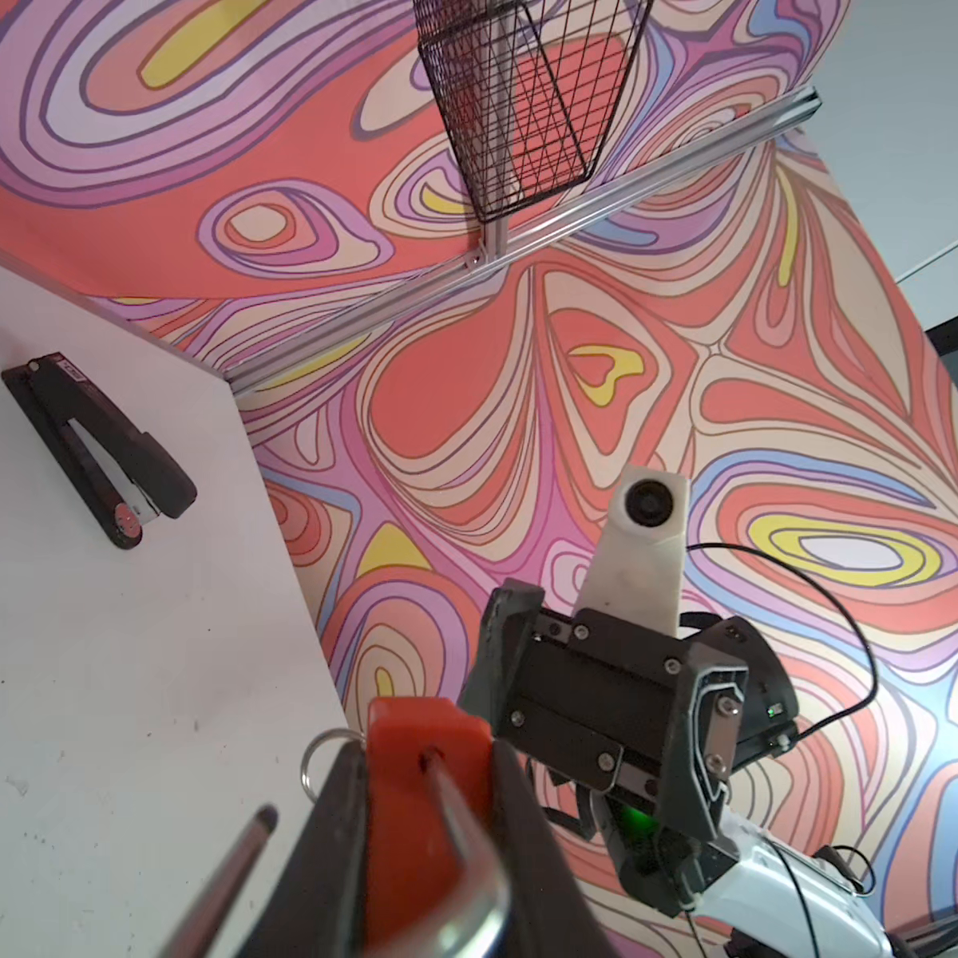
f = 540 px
the black stapler at (121, 477)_width:
6.1 centimetres
